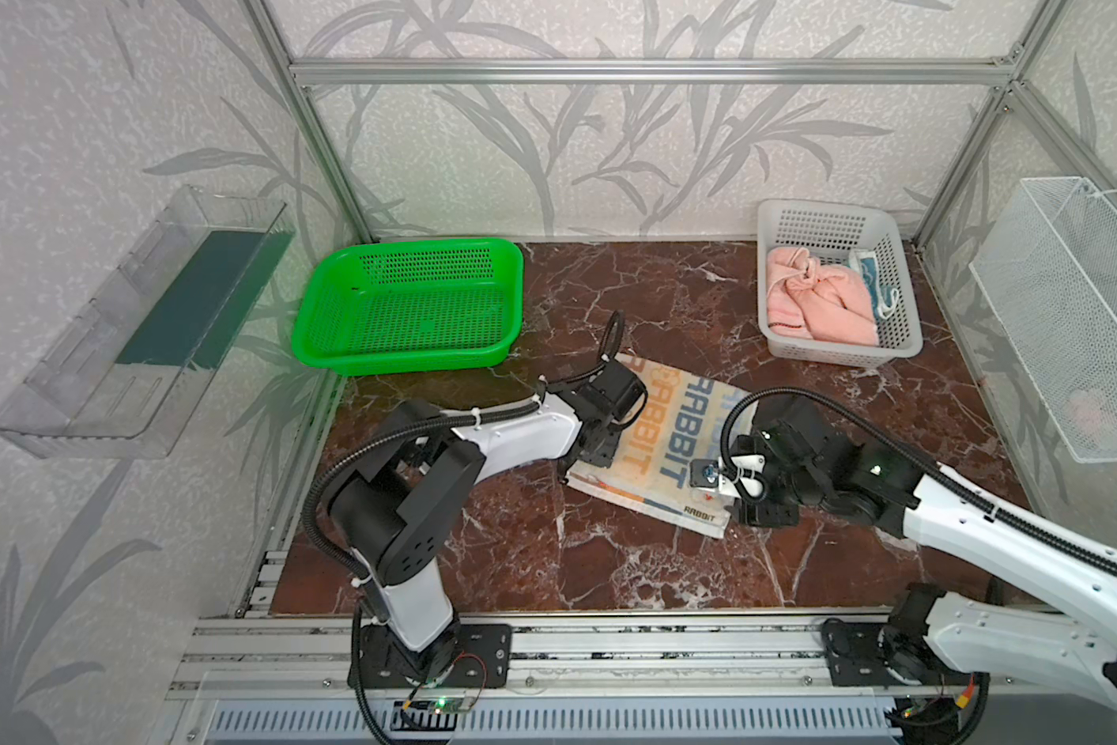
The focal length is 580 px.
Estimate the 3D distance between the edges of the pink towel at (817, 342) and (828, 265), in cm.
14.6
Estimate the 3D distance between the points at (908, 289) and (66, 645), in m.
1.220
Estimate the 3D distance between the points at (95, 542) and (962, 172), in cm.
141.7
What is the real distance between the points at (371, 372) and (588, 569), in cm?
51.9
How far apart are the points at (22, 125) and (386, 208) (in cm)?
66.7
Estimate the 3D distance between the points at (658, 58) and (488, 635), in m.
0.900
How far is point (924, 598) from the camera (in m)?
0.668
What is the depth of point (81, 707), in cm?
61.6
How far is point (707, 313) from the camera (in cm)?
112.3
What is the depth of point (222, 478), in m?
0.836
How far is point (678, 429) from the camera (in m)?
0.959
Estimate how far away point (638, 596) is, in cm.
80.2
